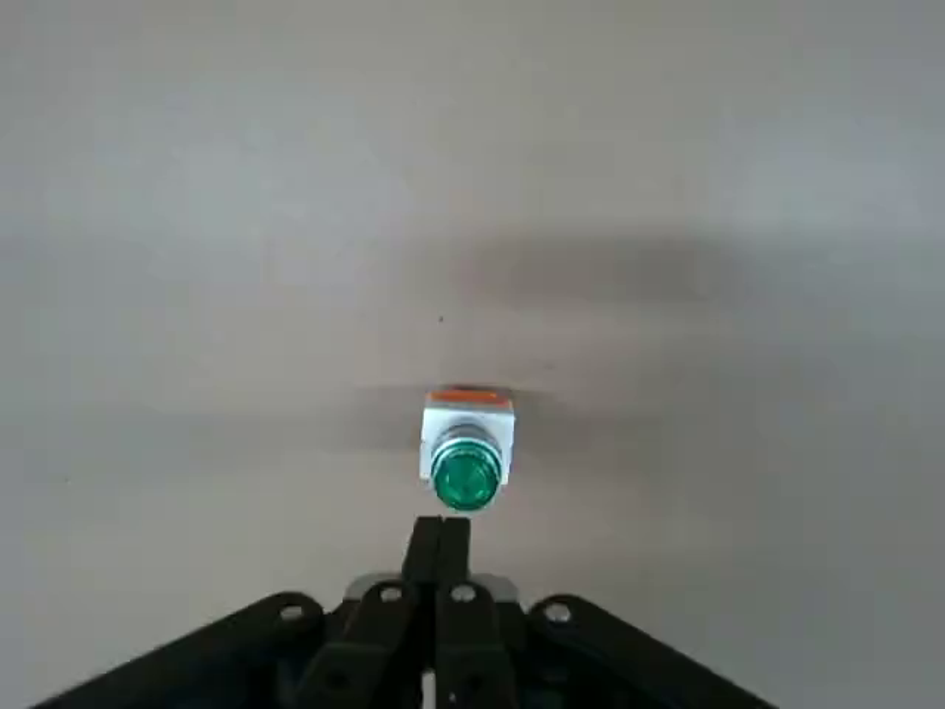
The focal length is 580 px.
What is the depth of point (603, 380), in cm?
27.1
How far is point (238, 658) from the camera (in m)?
0.092
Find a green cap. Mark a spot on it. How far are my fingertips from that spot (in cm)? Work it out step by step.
Where the fingertips would meet: pixel (444, 548), depth ≈ 15.6 cm
Green cap: pixel (467, 471), depth ≈ 20.2 cm
Forward = object depth - fingertip depth = 20.2 - 15.6 = 4.6 cm
Right of the fingertips ≈ 0.6 cm
Down from the fingertips ≈ -1.2 cm
Straight-line distance = sqrt(forward^2 + right^2 + down^2) = sqrt(4.6^2 + 0.6^2 + (-1.2)^2) = 4.8 cm
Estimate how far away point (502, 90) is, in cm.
24.2
